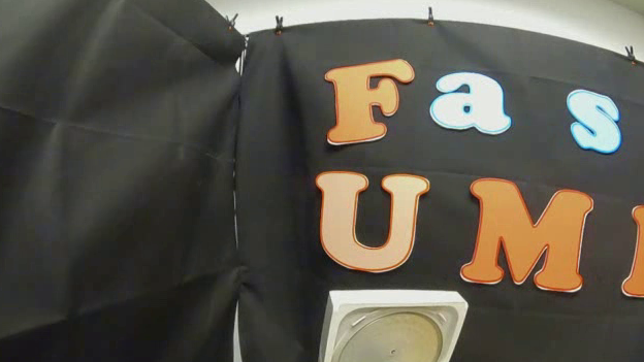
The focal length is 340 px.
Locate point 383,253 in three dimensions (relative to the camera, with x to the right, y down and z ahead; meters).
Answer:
(0.159, 0.208, 0.819)

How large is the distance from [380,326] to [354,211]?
0.499 metres

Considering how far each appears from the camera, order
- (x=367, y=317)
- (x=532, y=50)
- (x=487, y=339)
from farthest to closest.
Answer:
(x=532, y=50)
(x=487, y=339)
(x=367, y=317)

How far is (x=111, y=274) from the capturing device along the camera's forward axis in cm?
55.8

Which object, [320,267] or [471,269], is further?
[320,267]

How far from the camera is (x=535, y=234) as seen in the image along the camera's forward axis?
0.691 m

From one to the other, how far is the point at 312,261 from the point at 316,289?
95 millimetres

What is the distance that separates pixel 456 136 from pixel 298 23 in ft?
2.462

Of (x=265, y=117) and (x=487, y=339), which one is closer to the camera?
(x=487, y=339)

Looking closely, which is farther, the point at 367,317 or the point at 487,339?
the point at 487,339

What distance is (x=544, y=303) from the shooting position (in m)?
0.642

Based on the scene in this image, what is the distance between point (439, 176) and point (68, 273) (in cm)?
86.7

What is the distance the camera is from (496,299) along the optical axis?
0.685 meters

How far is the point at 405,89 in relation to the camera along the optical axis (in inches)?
35.19

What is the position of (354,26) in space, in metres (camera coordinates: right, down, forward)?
(0.099, -0.603, 1.002)

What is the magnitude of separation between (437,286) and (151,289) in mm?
700

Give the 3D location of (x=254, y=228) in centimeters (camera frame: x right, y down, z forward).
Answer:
(-21.0, 16.1, 99.5)

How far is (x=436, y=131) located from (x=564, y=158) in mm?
363

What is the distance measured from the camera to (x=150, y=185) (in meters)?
0.697

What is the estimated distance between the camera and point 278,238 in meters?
0.975

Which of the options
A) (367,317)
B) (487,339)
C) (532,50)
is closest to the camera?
(367,317)

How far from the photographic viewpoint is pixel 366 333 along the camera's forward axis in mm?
379

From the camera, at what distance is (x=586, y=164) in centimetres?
68.9
